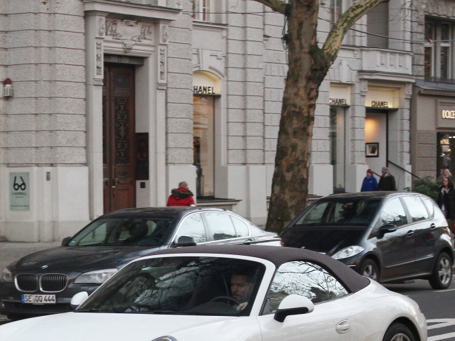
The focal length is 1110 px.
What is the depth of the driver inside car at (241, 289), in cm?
745.3
